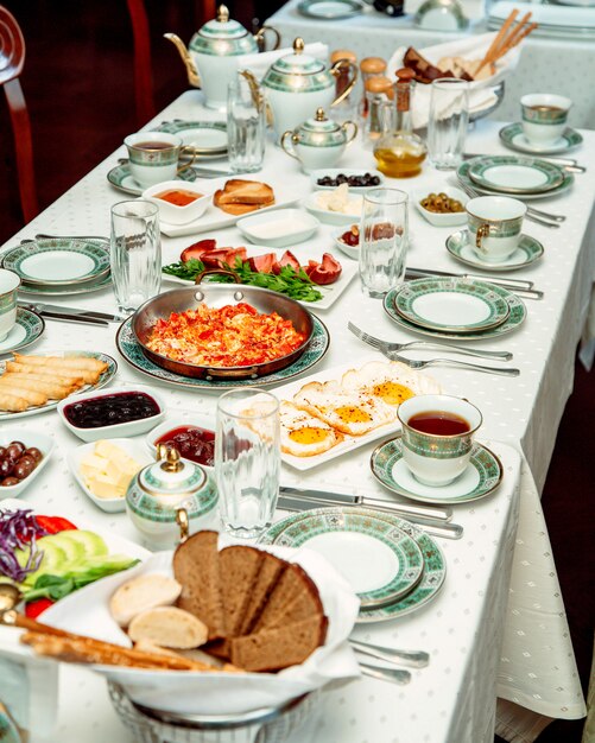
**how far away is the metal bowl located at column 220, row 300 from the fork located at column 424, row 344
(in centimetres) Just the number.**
28

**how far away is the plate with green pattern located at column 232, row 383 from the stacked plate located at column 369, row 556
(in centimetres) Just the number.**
39

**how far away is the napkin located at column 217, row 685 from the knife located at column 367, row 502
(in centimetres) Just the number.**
46

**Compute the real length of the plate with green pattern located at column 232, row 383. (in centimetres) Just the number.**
25

